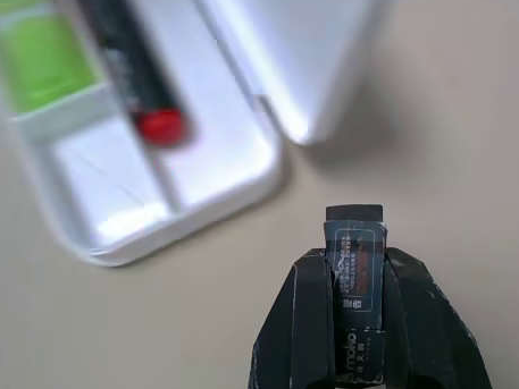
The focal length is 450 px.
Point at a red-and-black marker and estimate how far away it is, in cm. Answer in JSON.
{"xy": [140, 83], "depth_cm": 16.6}
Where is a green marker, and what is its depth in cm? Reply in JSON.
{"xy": [44, 66], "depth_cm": 16.8}
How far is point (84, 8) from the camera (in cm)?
17.6
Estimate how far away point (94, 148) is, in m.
0.172
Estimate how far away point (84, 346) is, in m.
0.158
